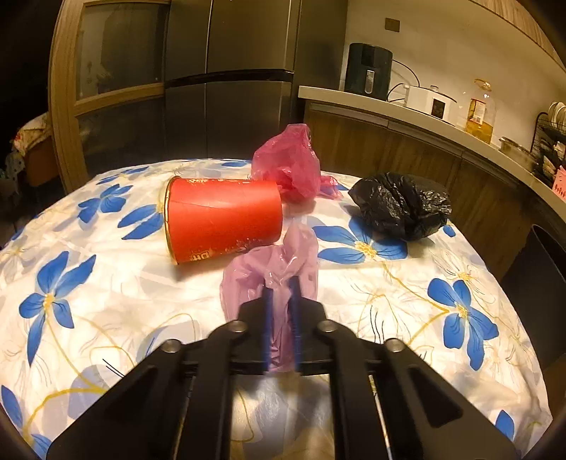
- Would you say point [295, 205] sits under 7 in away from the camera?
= no
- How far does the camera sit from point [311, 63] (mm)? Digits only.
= 690
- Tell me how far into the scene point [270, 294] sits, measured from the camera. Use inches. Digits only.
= 4.2
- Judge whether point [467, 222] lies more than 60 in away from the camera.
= no
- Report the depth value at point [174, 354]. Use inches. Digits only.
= 2.4
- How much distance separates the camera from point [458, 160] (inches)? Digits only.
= 21.5
